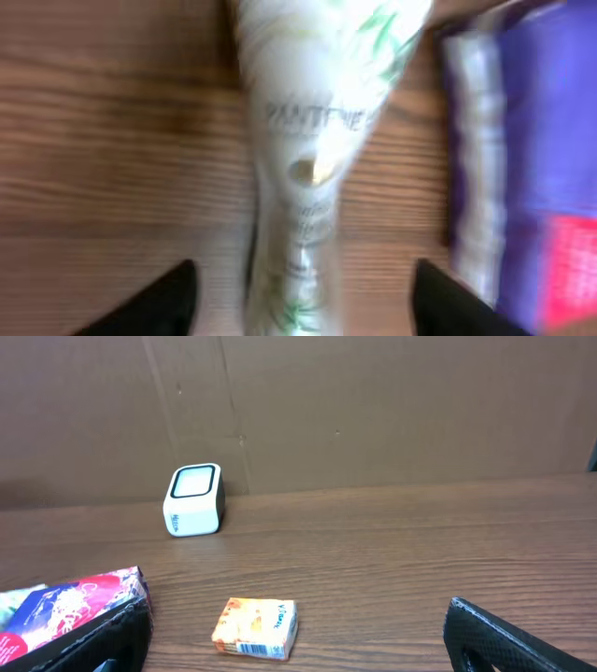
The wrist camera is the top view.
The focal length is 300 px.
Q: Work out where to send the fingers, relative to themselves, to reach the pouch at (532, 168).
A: Right: 0.078 m, up: 0.028 m, forward: 0.019 m.
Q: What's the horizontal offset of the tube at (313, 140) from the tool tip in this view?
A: Right: 0.005 m.
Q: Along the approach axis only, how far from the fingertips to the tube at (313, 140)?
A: Roughly 0.011 m.
